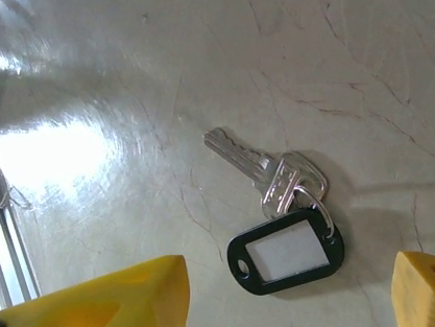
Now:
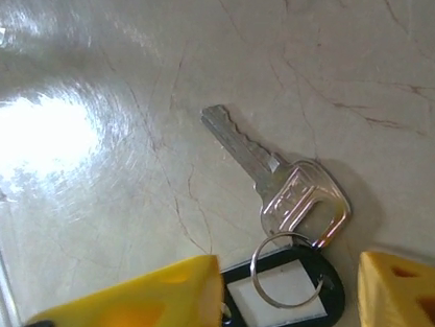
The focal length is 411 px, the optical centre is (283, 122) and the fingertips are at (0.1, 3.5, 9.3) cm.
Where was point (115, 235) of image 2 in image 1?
[130, 226]
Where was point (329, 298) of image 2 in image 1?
[331, 250]
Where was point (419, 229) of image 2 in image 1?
[364, 188]
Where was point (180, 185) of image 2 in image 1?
[184, 176]
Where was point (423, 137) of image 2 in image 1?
[359, 119]
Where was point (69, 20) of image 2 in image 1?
[87, 48]
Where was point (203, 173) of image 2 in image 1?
[202, 164]
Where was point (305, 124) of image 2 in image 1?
[277, 118]
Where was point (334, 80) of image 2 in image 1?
[296, 83]
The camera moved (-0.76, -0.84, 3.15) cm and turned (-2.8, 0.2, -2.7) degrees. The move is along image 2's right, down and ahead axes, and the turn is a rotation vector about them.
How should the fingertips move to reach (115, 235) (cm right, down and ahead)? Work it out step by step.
In image 1: (130, 226)
Lens distortion: small
With the camera's turn undone = (130, 226) rotated by (2.8, -0.2, 2.7) degrees = (126, 198)
Disparity in y = 198 − 235 = -37 px
Pixels from centre = 198 − 122 = 76 px
Depth = (focal length × move down − pixels from centre × move ahead) ÷ disparity = (411 × (-0.84) − 76 × 3.15) ÷ (-37) = (-345.24 − 239.4) ÷ (-37) = -584.64 ÷ (-37) = 15.8 cm
Right of the camera = (x − centre x) × depth ÷ focal length = (115 − 283) × 15.8 ÷ 411 = -6.5 cm
Down from the camera = (y − centre y) × depth ÷ focal length = (235 − 122) × 15.8 ÷ 411 = 4.3 cm
From the fingertips = (right, down, depth) − fingertips = (-6.5, 4.3, 15.8) − (0.1, 3.5, 9.3) = (-6.6, 0.8, 6.5) cm
Between the fingers? no
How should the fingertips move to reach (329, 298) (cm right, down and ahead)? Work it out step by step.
In image 1: (331, 250)
Lens distortion: small
With the camera's turn undone = (331, 250) rotated by (2.8, -0.2, 2.7) degrees = (323, 230)
Disparity in y = 230 − 298 = -68 px
Pixels from centre = 230 − 122 = 108 px
Depth = (focal length × move down − pixels from centre × move ahead) ÷ disparity = (411 × (-0.84) − 108 × 3.15) ÷ (-68) = (-345.24 − 340.2) ÷ (-68) = -685.44 ÷ (-68) = 10.1 cm
Right of the camera = (x − centre x) × depth ÷ focal length = (329 − 283) × 10.1 ÷ 411 = 1.1 cm
Down from the camera = (y − centre y) × depth ÷ focal length = (298 − 122) × 10.1 ÷ 411 = 4.3 cm
From the fingertips = (right, down, depth) − fingertips = (1.1, 4.3, 10.1) − (0.1, 3.5, 9.3) = (1.0, 0.8, 0.8) cm
Between the fingers? maybe
